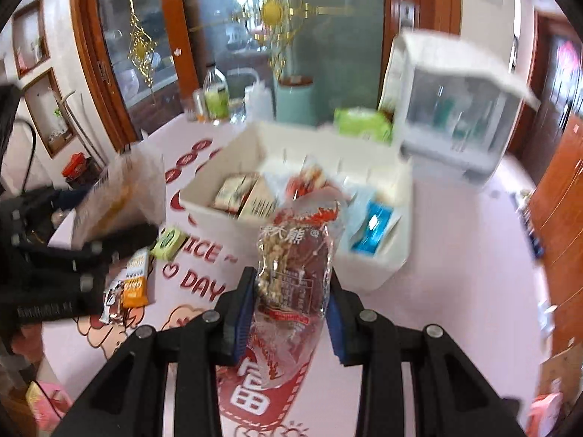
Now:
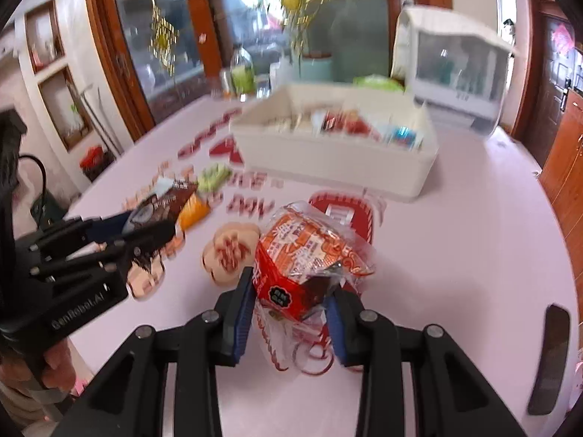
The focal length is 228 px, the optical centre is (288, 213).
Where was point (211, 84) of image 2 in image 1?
[185, 103]
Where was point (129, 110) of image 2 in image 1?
[110, 118]
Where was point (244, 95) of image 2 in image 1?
[217, 121]
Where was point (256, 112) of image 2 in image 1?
[213, 166]
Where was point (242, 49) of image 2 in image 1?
[215, 68]
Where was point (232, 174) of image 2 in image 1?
[189, 239]
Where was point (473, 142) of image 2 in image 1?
[464, 195]
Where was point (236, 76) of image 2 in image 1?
[209, 99]
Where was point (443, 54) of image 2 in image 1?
[441, 93]
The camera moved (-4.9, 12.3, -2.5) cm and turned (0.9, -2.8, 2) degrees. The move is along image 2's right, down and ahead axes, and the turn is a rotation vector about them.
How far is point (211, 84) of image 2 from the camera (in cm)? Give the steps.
In image 1: (185, 103)
Lens distortion: too large to triangulate
Estimated depth ≈ 69.6 cm
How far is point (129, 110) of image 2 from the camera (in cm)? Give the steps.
In image 1: (110, 118)
Lens distortion: too large to triangulate
Estimated depth ≈ 101.3 cm
